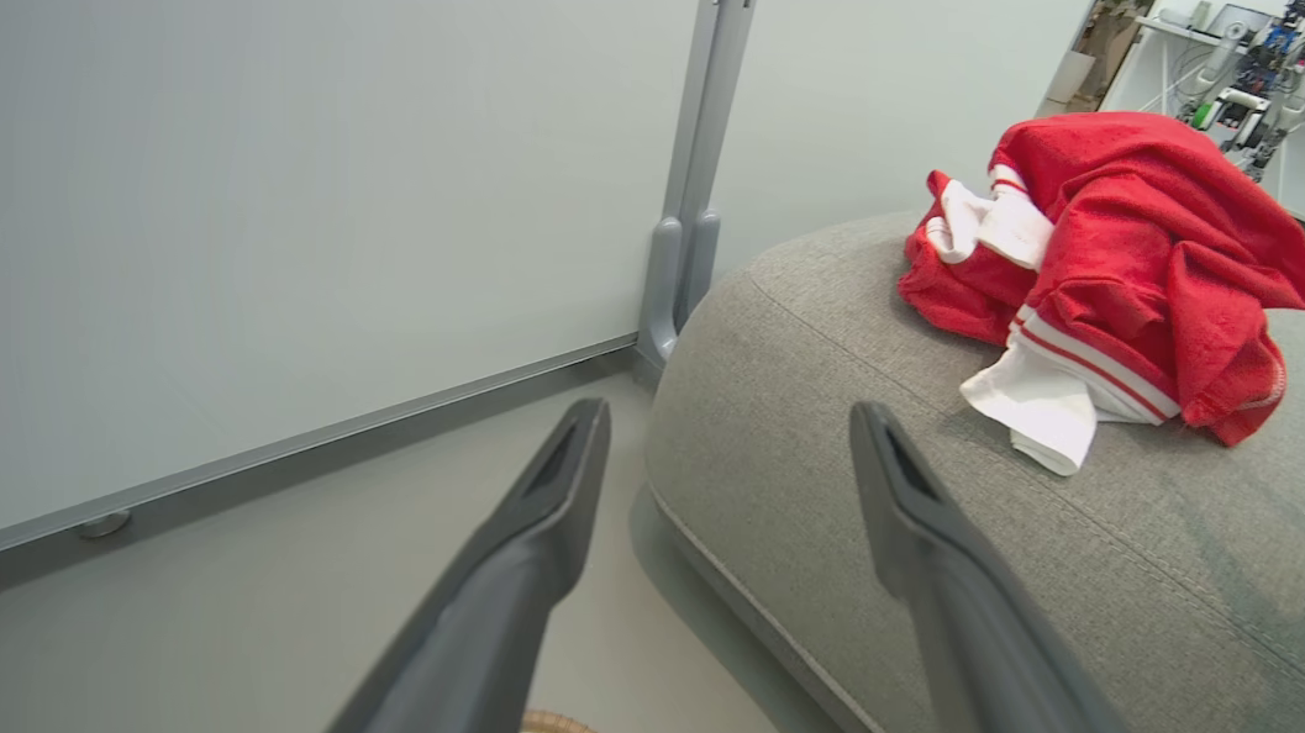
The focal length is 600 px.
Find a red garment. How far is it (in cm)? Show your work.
Pixel: (1180, 253)
Edge pixels: (1070, 370), (1183, 125)
Size in the image = √((1183 − 1070)² + (370 − 125)²) = 270 px
Physical size ≈ 14.5 cm
Depth = focal length × physical size ÷ size in the image = 600 × 14.5 ÷ 270 = 32.2 cm
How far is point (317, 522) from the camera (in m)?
0.551
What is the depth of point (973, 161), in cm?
120.0
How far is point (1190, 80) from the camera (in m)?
2.858
